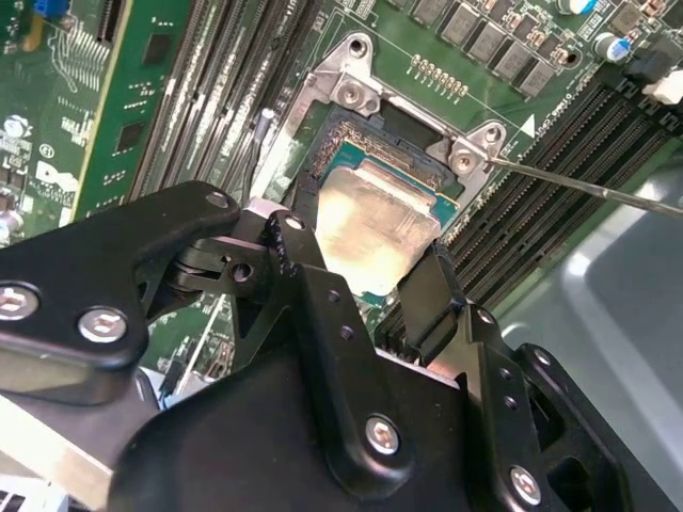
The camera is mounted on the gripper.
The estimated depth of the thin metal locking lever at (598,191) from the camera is 0.105 meters.
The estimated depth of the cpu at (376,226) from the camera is 0.142 meters.
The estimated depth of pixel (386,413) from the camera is 0.065 meters.
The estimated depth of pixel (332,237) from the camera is 0.145 meters.
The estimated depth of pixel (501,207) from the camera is 0.164 meters.
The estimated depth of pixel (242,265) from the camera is 0.107 meters.
